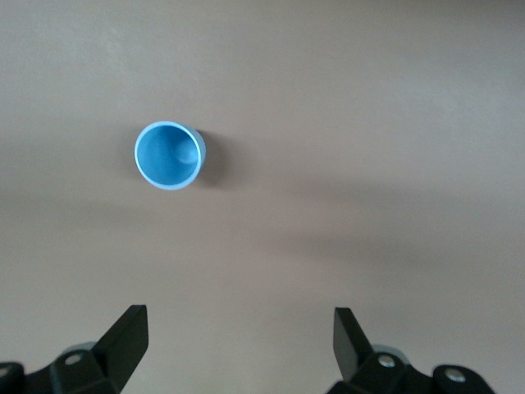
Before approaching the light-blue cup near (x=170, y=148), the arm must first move 0.12 metres left and 0.10 metres up.
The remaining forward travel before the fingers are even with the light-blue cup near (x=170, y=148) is 0.31 metres.
